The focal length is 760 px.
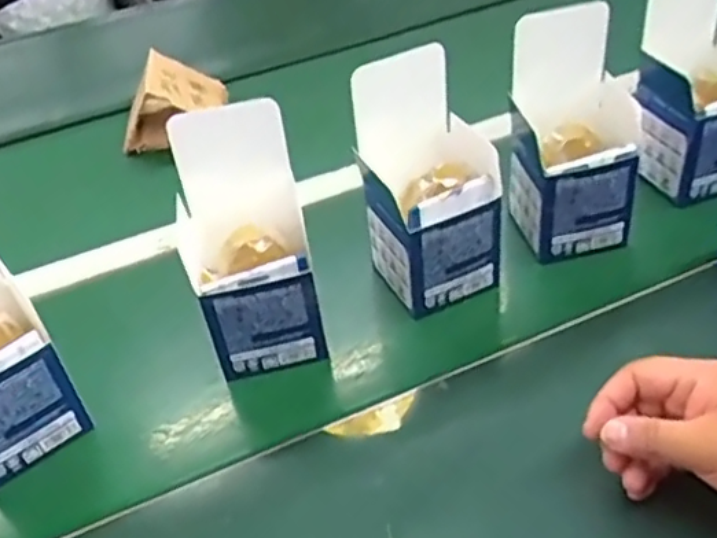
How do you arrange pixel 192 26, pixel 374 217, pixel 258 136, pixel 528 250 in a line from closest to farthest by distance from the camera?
pixel 258 136, pixel 374 217, pixel 528 250, pixel 192 26

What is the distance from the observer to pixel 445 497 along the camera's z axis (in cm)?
47.9

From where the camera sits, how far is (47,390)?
0.515m

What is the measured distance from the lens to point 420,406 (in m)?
0.527

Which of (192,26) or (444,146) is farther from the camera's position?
(192,26)

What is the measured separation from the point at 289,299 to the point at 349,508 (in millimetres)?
146

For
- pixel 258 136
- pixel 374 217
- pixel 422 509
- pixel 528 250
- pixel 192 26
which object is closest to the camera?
pixel 422 509

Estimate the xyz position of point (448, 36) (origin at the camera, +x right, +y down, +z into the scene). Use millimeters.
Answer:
(77, -200, 652)

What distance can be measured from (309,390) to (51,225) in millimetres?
624

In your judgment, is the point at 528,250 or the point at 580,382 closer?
the point at 580,382

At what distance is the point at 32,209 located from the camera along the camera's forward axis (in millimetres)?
1038

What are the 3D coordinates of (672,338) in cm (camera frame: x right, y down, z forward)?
(23.5, 5.2, 56.8)

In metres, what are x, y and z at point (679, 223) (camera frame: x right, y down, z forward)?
(0.270, -0.039, 0.639)

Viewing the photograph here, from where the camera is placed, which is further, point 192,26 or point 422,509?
point 192,26

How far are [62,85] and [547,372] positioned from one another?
88.7 cm

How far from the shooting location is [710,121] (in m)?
0.600

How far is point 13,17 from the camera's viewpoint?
2257mm

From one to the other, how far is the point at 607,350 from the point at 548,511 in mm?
141

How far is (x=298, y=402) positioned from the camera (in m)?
0.584

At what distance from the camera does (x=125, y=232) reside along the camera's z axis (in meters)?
1.054

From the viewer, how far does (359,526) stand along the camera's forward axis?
0.478 metres

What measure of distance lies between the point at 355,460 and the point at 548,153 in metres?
0.292

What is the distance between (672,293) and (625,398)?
0.178 meters
